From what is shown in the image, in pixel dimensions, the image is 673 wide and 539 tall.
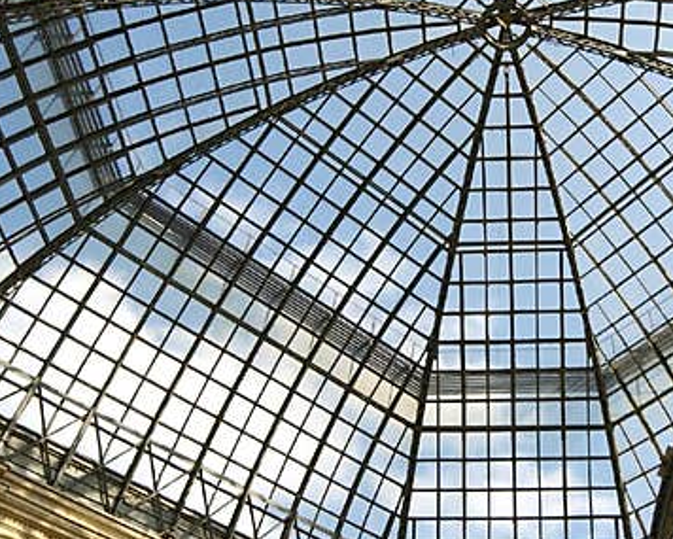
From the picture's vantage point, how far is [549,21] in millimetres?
30893

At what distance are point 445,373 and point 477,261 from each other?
3.81 metres

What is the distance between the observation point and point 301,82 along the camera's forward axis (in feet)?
106

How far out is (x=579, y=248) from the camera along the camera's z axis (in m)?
34.7

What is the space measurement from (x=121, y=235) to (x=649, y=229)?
15.9 m

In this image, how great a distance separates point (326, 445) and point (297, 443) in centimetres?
94

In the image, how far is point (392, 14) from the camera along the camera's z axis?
3139 cm

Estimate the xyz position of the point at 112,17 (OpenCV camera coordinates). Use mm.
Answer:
(-5485, -6217, 28874)

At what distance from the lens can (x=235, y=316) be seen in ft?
109

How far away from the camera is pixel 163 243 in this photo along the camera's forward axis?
32.1 m

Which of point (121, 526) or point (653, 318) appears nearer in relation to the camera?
point (121, 526)

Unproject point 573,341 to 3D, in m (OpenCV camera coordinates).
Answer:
(7.86, 2.37, 35.23)

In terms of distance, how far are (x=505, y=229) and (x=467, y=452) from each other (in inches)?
290

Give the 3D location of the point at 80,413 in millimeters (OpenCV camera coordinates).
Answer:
(-6929, 3995, 30689)

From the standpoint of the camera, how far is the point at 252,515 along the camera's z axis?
3194cm

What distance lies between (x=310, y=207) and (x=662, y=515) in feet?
49.0

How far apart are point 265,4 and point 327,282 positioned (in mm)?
8549

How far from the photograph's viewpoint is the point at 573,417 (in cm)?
3486

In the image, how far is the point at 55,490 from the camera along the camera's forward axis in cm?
2839
